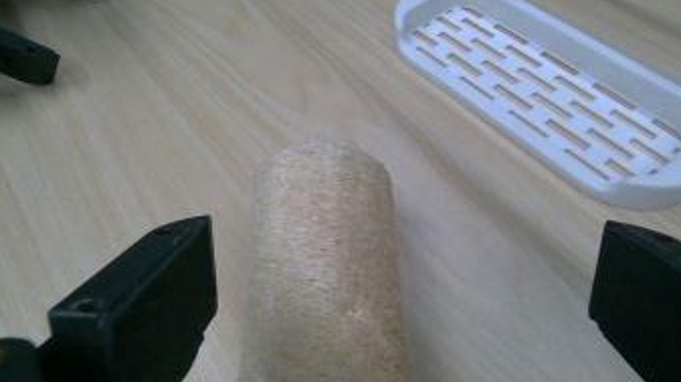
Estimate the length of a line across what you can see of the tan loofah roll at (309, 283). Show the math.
Physical span ≈ 4.4 cm
Opposite edges: (249, 283), (397, 283)
Apparent span = 397 − 249 = 148 px
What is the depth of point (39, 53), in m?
0.221
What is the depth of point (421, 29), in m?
0.245
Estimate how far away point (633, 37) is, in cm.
23.5
